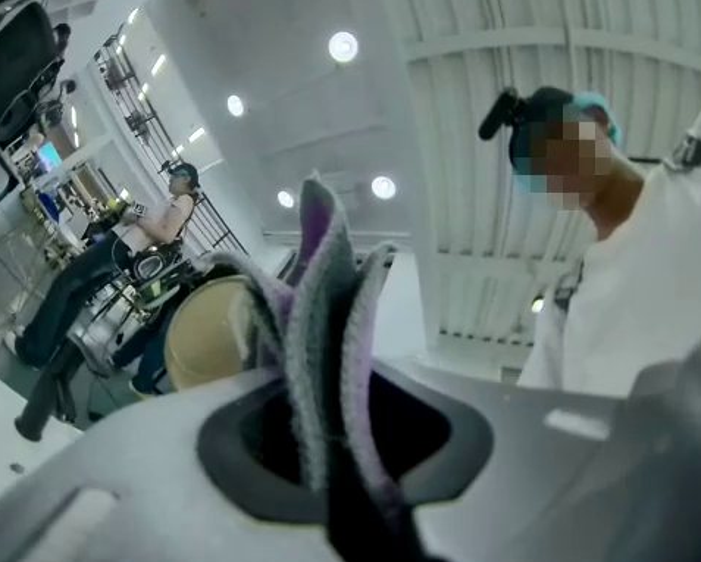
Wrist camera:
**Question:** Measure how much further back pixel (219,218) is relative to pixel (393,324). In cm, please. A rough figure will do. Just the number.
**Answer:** 141

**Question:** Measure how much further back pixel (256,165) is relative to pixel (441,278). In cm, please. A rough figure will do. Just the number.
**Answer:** 315

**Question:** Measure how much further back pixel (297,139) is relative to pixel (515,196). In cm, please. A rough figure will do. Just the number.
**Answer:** 338

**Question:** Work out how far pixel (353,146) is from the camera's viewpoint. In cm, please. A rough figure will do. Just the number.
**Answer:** 466

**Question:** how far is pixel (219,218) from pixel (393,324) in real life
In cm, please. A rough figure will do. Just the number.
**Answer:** 540

